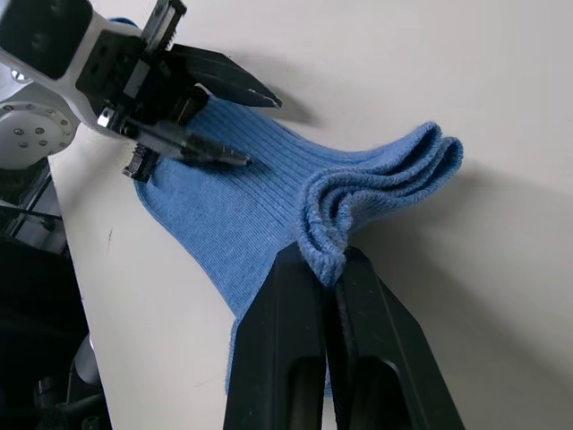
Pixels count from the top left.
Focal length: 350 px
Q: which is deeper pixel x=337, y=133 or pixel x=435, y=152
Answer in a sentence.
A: Pixel x=337, y=133 is further.
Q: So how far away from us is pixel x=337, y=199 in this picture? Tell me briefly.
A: 92 millimeters.
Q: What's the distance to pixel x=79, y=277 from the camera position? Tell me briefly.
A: Maybe 257 millimeters.
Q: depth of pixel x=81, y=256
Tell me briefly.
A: Roughly 264 millimeters from the viewpoint.
